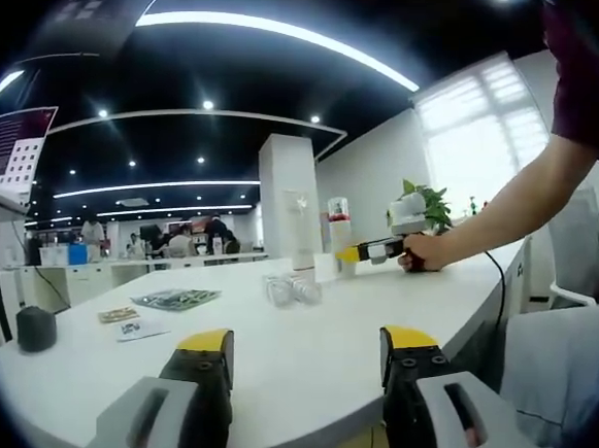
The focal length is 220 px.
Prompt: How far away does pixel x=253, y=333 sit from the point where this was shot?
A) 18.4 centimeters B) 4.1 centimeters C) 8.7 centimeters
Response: A

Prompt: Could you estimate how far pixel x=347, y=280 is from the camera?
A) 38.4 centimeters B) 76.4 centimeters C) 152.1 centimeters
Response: A

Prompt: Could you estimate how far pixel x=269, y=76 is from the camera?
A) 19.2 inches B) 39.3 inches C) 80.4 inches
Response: C

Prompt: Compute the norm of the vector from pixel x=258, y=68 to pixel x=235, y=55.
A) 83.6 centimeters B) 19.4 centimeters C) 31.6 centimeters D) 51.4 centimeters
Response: C

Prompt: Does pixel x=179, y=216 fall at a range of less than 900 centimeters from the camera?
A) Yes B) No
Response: A

